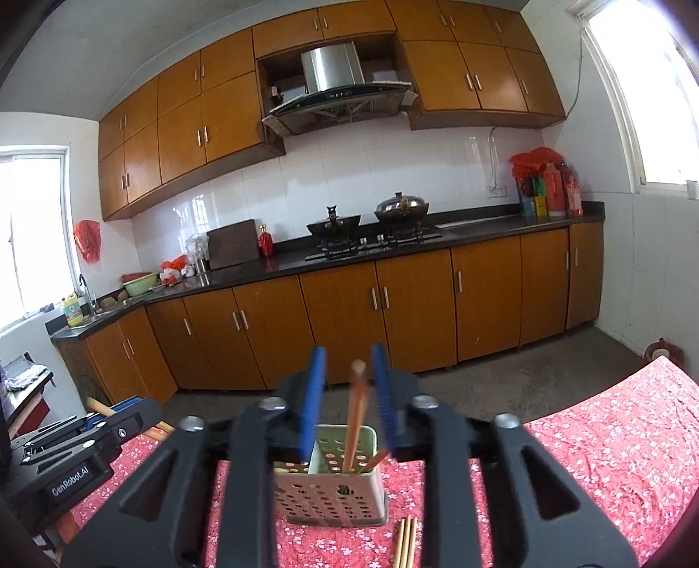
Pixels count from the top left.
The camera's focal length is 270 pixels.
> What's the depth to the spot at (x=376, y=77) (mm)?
Roughly 1497 millimeters.
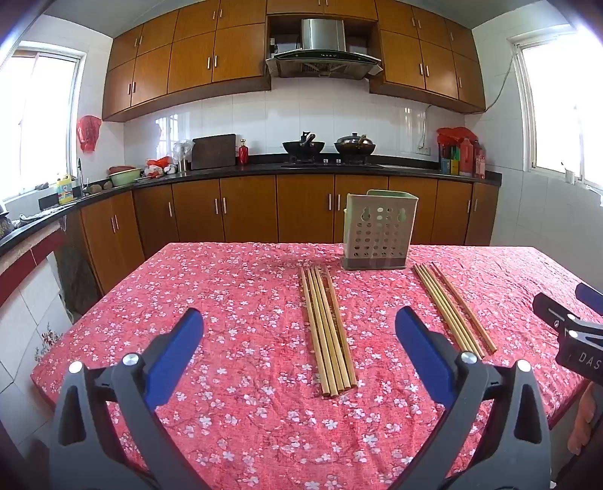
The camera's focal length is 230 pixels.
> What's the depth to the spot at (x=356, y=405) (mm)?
Roughly 173 millimeters.
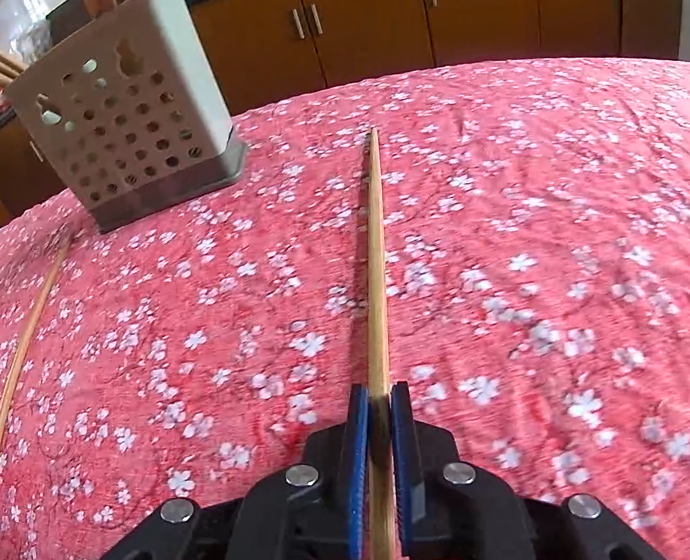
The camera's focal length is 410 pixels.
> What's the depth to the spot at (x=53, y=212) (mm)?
Roughly 346 millimeters.
